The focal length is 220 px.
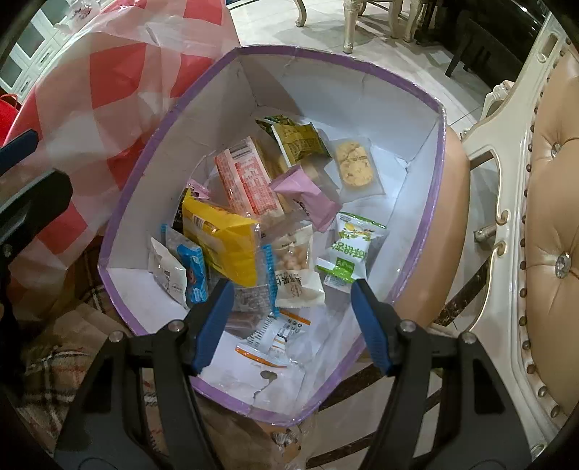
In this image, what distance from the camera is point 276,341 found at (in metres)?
0.198

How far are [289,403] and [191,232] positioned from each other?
0.586ft

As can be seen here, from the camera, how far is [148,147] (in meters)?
0.167

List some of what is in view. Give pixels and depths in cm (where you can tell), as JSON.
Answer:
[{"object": "green-and-white packet", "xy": [349, 246], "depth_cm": 20.0}, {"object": "clear-wrapped dark snack", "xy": [250, 300]}]

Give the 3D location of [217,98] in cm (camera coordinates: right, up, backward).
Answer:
(-8.4, 14.3, -21.0)

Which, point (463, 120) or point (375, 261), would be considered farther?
point (463, 120)

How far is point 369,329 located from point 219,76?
25.6cm

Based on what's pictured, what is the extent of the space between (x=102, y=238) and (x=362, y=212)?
0.282 metres

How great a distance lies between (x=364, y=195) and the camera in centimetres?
23.3

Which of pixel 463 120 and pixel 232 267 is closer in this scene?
pixel 232 267

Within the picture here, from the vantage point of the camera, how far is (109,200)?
0.529ft

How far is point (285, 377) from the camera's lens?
0.568 ft

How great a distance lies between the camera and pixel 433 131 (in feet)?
0.519

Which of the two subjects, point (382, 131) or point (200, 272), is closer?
point (200, 272)

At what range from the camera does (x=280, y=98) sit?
0.818 ft

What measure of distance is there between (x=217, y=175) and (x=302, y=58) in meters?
0.171

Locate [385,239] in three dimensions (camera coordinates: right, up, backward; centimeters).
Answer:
(9.0, -1.3, -20.3)

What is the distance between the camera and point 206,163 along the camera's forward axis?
25.3cm
